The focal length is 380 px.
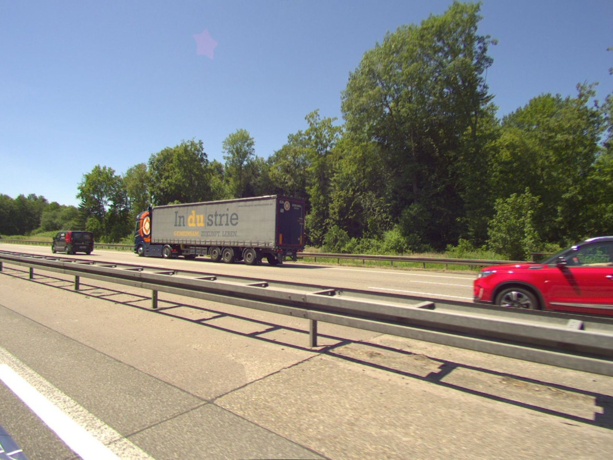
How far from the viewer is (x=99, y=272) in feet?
27.0

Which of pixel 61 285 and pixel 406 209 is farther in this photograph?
pixel 406 209

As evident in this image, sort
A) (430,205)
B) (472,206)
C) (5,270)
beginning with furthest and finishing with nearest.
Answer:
(430,205) → (472,206) → (5,270)

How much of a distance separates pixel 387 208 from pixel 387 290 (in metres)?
40.8

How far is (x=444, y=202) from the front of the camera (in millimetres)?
46067

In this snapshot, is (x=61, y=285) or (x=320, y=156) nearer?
(x=61, y=285)

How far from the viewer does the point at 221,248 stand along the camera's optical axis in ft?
81.9

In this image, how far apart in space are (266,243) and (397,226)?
2917 cm

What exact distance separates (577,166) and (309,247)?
3071 centimetres

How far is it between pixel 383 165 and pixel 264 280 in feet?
165

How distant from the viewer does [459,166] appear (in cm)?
4033

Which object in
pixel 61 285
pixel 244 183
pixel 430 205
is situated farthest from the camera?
pixel 244 183

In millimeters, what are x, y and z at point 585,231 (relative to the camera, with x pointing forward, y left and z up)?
(36594, -25637, -148)

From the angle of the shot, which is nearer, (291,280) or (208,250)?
(291,280)

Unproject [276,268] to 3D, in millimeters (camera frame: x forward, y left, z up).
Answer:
(21496, 1722, -2080)

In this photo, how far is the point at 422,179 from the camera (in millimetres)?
47042

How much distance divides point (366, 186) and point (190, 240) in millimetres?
42000

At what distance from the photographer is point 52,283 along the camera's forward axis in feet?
37.2

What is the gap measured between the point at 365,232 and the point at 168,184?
36288 millimetres

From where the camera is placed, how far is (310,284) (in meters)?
12.8

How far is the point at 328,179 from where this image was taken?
68452mm

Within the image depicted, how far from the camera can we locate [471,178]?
3951cm

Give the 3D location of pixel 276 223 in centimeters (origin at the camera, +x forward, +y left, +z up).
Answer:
(2153, 173, 35)
